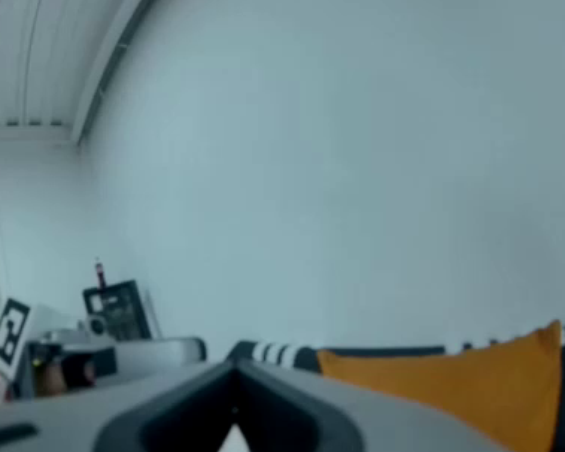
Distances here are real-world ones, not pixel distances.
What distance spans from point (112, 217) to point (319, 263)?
5.688 ft

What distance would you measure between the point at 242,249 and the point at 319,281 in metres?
0.31

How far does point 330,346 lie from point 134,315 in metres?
1.23

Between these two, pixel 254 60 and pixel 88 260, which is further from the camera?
pixel 88 260

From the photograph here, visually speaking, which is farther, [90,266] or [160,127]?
[90,266]

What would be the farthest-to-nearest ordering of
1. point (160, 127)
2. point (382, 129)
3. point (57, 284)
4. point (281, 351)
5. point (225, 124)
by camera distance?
point (57, 284) → point (160, 127) → point (225, 124) → point (281, 351) → point (382, 129)

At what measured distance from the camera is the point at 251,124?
736 millimetres

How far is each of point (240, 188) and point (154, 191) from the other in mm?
640

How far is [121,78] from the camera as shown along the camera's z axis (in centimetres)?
127.5

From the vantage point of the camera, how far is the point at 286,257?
711 mm

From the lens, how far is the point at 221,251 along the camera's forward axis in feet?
2.85

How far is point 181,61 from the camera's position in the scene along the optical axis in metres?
0.90

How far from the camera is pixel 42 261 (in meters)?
1.28

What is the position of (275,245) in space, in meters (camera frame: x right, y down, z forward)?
(-0.023, 0.062, 0.731)

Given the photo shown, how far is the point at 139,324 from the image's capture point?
116.7cm

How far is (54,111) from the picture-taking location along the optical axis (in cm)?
139.5

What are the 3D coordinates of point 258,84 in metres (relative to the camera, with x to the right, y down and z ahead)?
(-0.063, -0.478, 0.702)

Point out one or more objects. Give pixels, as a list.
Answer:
- orange cushion (450, 384)
